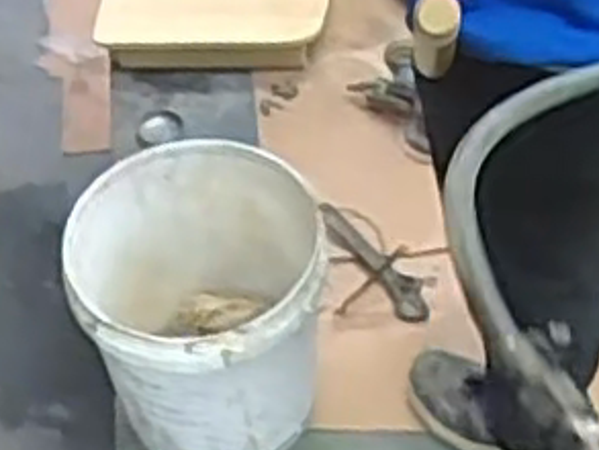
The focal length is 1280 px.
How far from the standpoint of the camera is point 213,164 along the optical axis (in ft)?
5.475

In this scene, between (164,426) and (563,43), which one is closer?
(563,43)

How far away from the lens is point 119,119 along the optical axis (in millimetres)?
2259

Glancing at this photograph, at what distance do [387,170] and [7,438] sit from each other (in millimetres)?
1046

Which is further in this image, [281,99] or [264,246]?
[281,99]

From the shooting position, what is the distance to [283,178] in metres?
1.639

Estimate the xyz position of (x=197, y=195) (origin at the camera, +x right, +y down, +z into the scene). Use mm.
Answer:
(-141, -41, 1768)

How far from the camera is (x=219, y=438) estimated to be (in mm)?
1648

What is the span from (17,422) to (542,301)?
1.579m

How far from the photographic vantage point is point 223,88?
2.240 m

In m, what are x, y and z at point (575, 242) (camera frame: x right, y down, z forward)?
(0.276, 0.017, 1.274)

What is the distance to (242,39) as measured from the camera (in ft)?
7.251

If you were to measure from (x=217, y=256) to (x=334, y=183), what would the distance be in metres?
0.292

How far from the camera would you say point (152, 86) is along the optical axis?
224.5 cm

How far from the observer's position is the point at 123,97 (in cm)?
226.2

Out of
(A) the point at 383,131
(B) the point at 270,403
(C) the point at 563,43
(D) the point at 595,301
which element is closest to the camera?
(C) the point at 563,43

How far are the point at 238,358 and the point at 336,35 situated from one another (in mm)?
954

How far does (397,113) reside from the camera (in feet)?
6.914

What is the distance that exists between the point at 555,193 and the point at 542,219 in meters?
0.036

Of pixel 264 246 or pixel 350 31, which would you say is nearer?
pixel 264 246

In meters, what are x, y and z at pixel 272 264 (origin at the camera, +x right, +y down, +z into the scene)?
(-0.038, 0.058, 1.856)

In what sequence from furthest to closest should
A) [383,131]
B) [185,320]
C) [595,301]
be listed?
[383,131]
[185,320]
[595,301]

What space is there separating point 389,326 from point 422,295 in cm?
6.6
